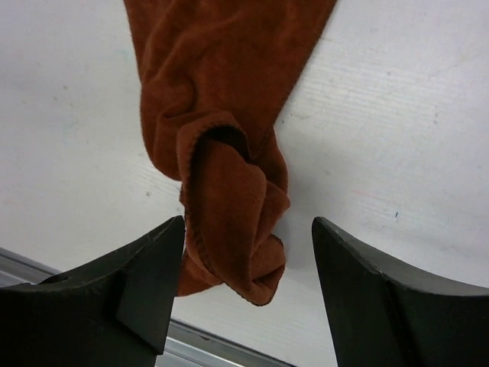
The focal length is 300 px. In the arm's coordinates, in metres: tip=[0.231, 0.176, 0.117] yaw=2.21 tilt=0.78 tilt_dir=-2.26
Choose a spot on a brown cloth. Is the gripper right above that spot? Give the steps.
Brown cloth: at (221, 63)
Spot straight below the gripper: (261, 211)
Error right in the picture ≈ -0.041 m
Error up in the picture ≈ 0.101 m
Picture right, in the arm's axes = (cos(yaw), sin(yaw)) = (cos(2.21), sin(2.21)) = (-0.597, 0.803)
Picture up, in the arm's axes = (-sin(yaw), cos(yaw)) = (-0.803, -0.597)
Move = error right × picture right + error up × picture up = -0.041 × (-0.597, 0.803) + 0.101 × (-0.803, -0.597) = (-0.057, -0.093) m
New position = tip + move = (0.231, 0.176) + (-0.057, -0.093) = (0.174, 0.083) m
Distance to move = √((-0.057)² + (-0.093)²) = 0.109 m
Lined up (within 0.02 m)? 0.109 ≥ 0.02, so no
